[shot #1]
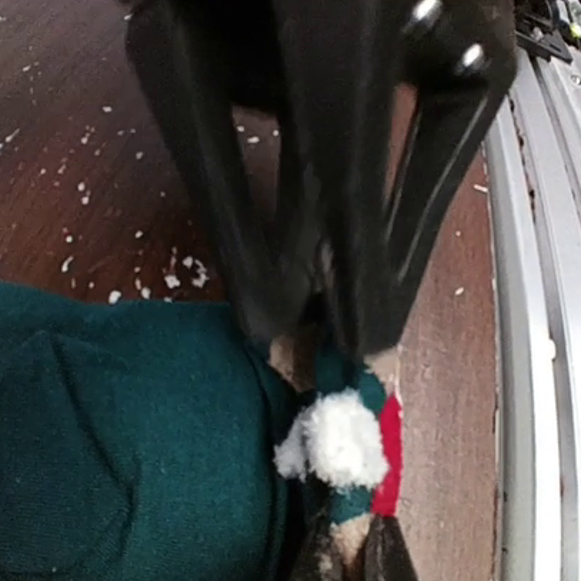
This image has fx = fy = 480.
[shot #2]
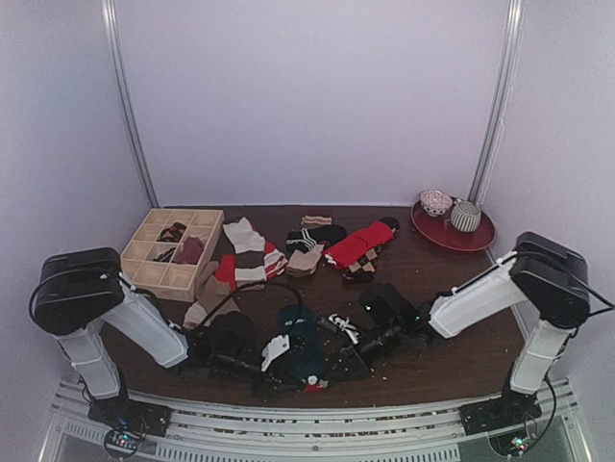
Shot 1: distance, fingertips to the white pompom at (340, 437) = 2.7 cm
